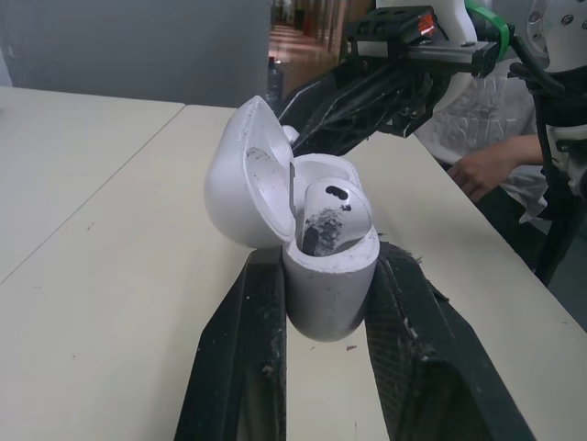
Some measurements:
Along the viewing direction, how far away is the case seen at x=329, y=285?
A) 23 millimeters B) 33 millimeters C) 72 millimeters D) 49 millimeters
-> C
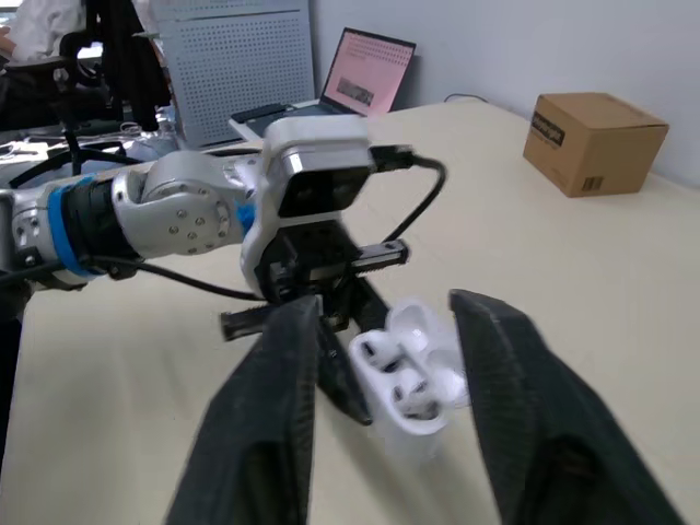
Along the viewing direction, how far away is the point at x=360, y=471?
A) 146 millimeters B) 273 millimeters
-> B
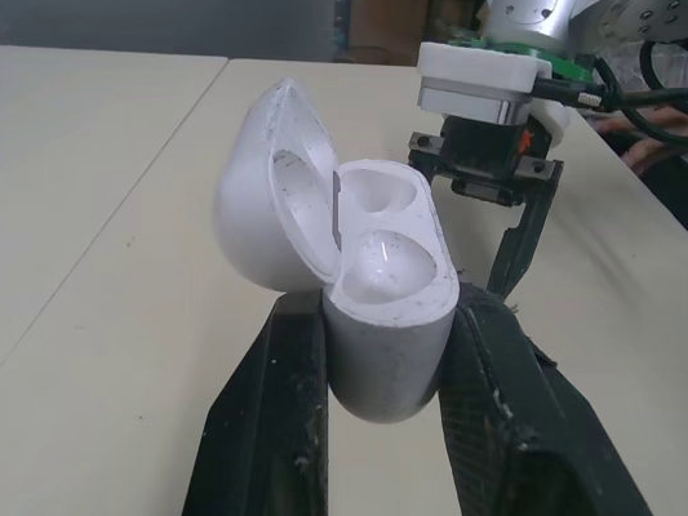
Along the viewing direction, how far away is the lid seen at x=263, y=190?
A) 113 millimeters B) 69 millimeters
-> B
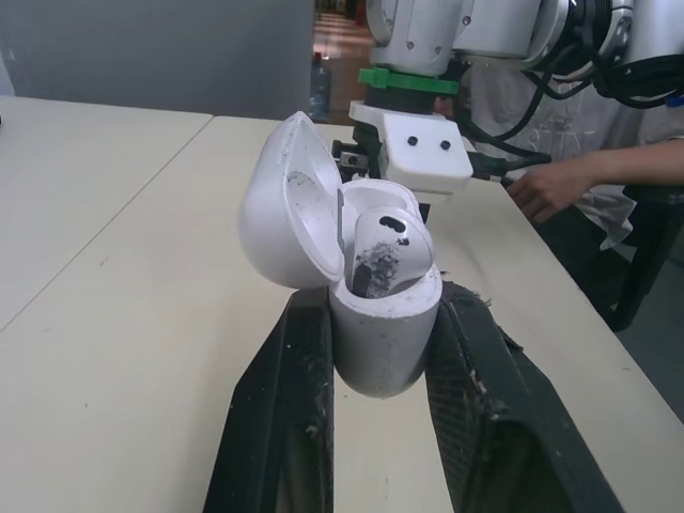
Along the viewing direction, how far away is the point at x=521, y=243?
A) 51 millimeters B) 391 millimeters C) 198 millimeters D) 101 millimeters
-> B
